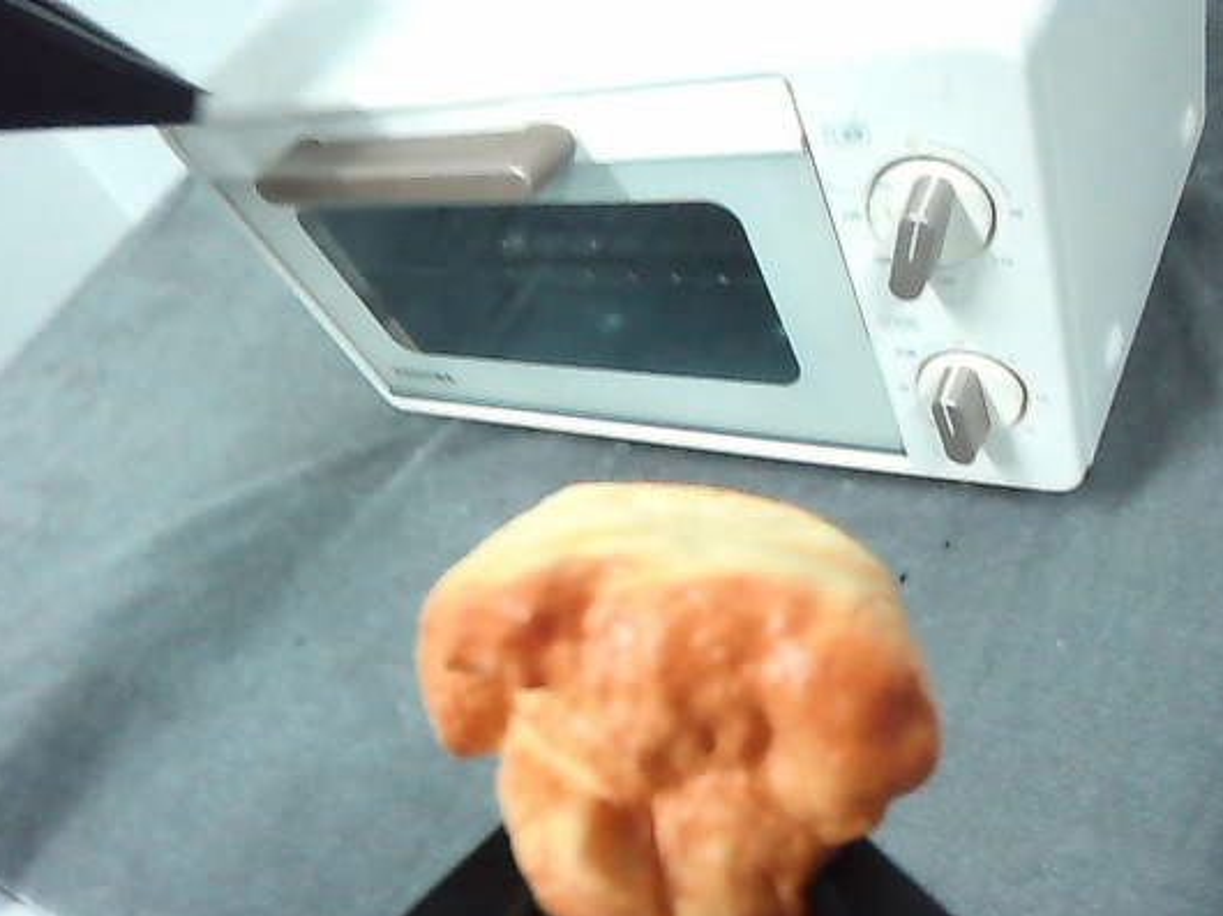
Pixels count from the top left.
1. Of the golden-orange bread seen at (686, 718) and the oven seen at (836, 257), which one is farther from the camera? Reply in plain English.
In terms of distance to the camera, between the oven seen at (836, 257) and the golden-orange bread seen at (686, 718) the larger belongs to the oven.
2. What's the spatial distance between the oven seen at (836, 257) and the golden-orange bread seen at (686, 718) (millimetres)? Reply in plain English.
The 3D distance between the oven seen at (836, 257) and the golden-orange bread seen at (686, 718) comes to 273 mm.
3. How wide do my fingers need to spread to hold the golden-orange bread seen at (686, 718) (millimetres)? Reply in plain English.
For the golden-orange bread seen at (686, 718), the width is 39 mm.
